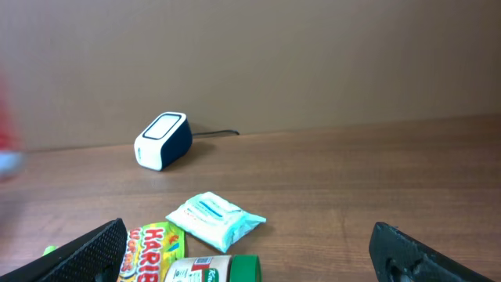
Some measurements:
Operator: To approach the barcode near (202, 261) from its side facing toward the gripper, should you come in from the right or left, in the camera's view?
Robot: Right
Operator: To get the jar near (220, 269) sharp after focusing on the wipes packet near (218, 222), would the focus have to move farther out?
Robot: No
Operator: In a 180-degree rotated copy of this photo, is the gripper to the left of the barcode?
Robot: Yes
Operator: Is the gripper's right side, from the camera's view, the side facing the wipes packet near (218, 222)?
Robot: No
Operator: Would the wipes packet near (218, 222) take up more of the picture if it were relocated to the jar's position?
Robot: Yes
